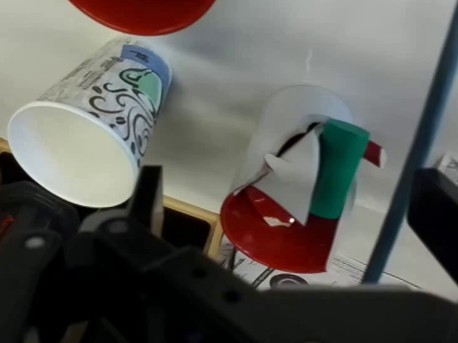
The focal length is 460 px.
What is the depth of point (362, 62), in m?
0.32
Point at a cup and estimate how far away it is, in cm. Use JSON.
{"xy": [81, 130], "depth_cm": 28.2}
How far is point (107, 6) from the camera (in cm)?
22.3
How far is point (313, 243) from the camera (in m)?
0.28
